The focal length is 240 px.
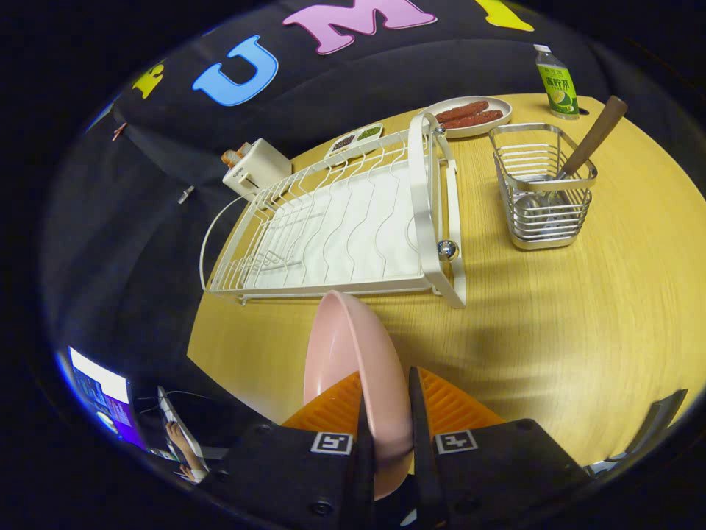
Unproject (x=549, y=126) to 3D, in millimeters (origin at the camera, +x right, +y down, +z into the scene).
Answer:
(167, -152, 124)

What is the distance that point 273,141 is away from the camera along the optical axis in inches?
27.11

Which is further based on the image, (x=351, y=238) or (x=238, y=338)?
(x=238, y=338)

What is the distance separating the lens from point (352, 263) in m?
0.30

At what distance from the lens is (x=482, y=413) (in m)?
0.07

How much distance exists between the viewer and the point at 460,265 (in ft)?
0.69

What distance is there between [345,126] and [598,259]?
722 millimetres

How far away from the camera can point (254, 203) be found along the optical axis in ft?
1.49

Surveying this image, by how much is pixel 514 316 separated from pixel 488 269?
56mm

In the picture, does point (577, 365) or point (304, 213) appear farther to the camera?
point (304, 213)

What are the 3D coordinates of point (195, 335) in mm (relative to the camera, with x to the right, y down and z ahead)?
(-460, 214, 547)

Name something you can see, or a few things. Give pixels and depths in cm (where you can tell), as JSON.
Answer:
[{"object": "white drip tray", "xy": [337, 228], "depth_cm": 36.1}, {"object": "brown wooden handle", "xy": [590, 140]}, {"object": "pale pink round plate", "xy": [359, 368]}, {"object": "white boxy container", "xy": [254, 168], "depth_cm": 49.4}, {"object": "green label", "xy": [557, 82]}, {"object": "black cloth booth wall", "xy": [138, 206]}]

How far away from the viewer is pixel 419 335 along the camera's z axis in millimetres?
199

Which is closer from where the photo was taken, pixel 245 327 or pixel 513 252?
pixel 513 252

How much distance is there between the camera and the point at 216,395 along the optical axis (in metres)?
0.72

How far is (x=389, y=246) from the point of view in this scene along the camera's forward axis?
11.08 inches

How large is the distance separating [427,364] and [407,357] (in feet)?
0.07

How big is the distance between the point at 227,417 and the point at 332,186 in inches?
41.24
